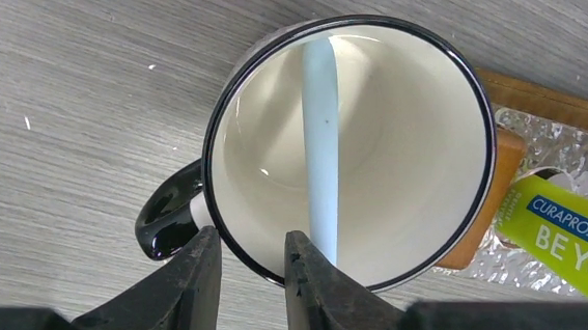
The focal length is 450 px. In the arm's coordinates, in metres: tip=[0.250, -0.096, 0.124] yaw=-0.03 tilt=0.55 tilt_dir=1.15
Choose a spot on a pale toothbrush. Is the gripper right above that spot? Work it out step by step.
Pale toothbrush: pixel (319, 139)
Where the gripper would land: (250, 237)
Gap right in the picture ~ 0.024 m
Gap up in the picture ~ 0.032 m
Picture right, in the arm's axes = (cos(yaw), sin(yaw)) = (cos(-0.03), sin(-0.03)) = (1.000, -0.030)
Picture up, in the arm's axes = (-sin(yaw), cos(yaw)) = (0.030, 1.000)
Move = gap right * picture right + gap up * picture up = 0.024 * (1.000, -0.030) + 0.032 * (0.030, 1.000) = (0.025, 0.031) m
Goal = tip + move = (0.250, -0.096) + (0.025, 0.031) = (0.275, -0.065) m
Distance to move = sqrt(0.025**2 + 0.031**2) = 0.040 m
Lined up (within 0.02 m)? 0.040 >= 0.02, so no
